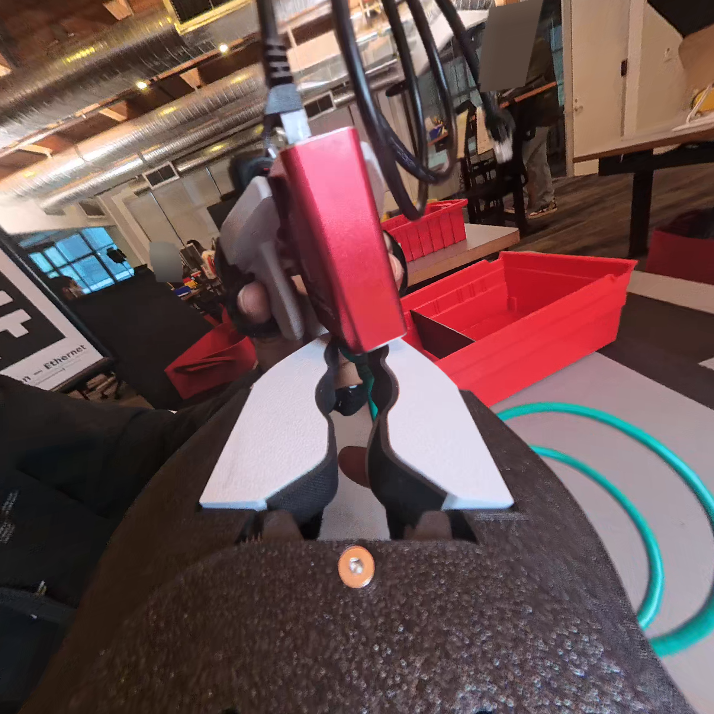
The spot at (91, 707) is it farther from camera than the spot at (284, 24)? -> no
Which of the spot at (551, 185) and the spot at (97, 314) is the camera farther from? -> It's the spot at (551, 185).
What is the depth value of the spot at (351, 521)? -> 0.30 meters from the camera.
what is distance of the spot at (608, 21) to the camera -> The depth is 3.55 meters.
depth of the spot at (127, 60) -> Its depth is about 2.64 meters.
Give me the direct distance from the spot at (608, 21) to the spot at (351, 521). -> Close to 6.05 meters.
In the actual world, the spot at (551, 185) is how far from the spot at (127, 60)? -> ~4.32 meters
